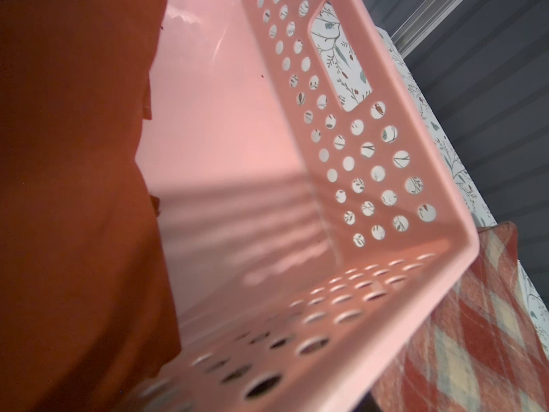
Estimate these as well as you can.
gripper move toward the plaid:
15.0 centimetres right, 11.8 centimetres down, 6.0 centimetres forward
